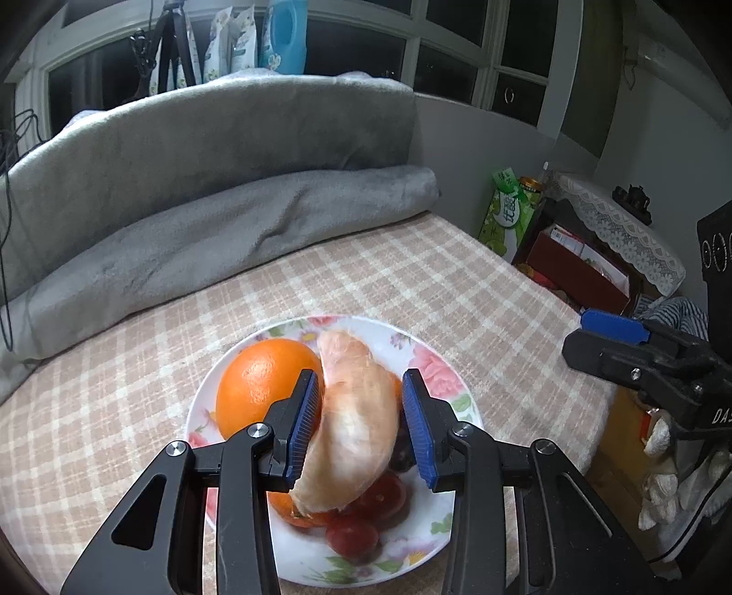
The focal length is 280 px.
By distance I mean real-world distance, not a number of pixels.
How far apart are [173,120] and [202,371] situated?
23.5 centimetres

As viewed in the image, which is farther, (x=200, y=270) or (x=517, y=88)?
(x=517, y=88)

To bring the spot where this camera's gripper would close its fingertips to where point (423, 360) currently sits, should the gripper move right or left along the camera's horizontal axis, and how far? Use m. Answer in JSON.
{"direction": "right", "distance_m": 0.044}

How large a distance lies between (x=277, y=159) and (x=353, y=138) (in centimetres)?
10.7

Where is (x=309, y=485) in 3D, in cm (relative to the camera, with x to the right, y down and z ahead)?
(-2.2, 7.8, 10.2)

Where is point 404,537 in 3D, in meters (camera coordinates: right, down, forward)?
(0.023, 0.121, 0.108)

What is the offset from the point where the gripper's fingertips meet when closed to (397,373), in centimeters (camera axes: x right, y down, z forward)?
(2.6, 1.3, 6.2)

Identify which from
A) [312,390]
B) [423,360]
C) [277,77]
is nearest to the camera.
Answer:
[312,390]

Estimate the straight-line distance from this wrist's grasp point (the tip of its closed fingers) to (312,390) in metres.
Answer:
0.031

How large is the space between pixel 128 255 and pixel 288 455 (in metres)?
0.256

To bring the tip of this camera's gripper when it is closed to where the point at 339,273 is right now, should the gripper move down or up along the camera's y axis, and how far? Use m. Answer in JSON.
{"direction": "up", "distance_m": 0.068}

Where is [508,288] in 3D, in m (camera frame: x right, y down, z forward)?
(0.179, -0.020, 0.307)

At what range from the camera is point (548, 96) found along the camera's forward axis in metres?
1.018

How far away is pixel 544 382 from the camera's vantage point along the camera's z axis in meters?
0.213

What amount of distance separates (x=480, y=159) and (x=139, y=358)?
67.4cm

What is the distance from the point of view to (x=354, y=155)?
0.341 metres

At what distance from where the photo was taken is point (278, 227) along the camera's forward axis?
0.292 metres

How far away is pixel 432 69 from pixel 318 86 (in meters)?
1.365

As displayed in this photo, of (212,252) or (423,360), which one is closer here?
(423,360)

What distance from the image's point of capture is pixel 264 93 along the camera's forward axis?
0.718ft

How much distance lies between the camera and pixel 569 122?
0.609 meters

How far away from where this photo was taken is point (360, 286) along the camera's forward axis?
285 millimetres

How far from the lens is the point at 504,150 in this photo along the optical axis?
0.554m

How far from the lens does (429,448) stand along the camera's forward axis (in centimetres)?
7.2

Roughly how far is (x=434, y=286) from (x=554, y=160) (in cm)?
90.7

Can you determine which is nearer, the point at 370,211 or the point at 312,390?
the point at 312,390

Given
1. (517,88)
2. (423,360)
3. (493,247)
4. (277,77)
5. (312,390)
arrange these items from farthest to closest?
(517,88) > (493,247) > (277,77) > (423,360) > (312,390)
